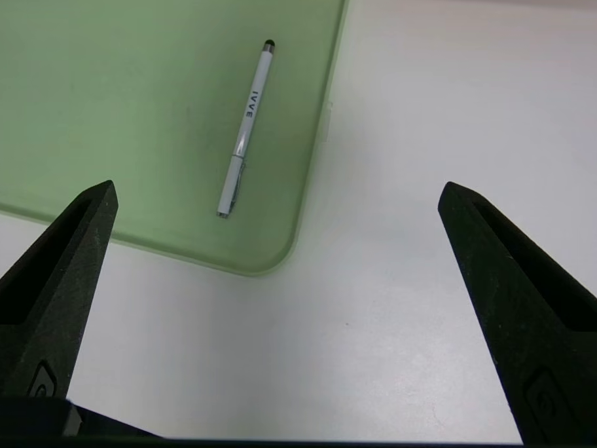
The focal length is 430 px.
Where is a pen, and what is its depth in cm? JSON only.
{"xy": [246, 130], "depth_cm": 32.5}
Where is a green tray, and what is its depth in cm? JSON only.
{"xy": [78, 95], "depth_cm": 36.6}
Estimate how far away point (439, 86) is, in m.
0.300
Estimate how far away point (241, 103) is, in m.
0.332
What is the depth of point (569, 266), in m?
0.276
